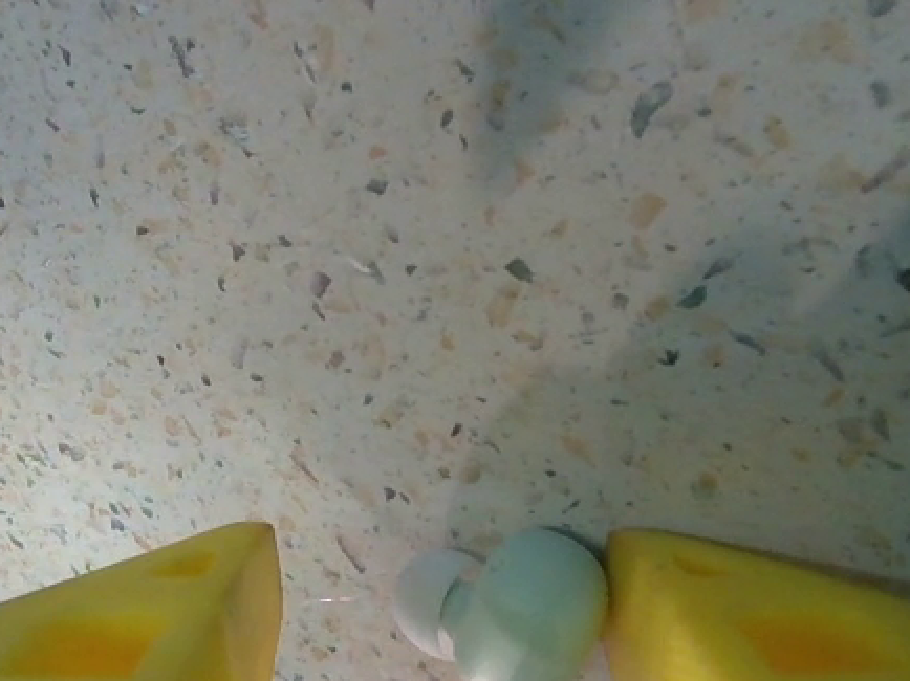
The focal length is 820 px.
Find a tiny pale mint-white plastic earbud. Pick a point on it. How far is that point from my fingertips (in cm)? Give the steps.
Where the fingertips would meet: at (440, 564), depth ~ 9.3 cm
Tiny pale mint-white plastic earbud: at (516, 617), depth ~ 8.7 cm
Forward = object depth - fingertip depth = 8.7 - 9.3 = -0.6 cm
Right of the fingertips ~ 0.8 cm
Down from the fingertips ~ 0.3 cm
Distance = sqrt(forward**2 + right**2 + down**2) = sqrt((-0.6)**2 + 0.8**2 + 0.3**2) = 1.0 cm
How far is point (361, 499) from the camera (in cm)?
10.7
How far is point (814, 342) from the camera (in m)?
0.072
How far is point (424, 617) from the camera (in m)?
0.103
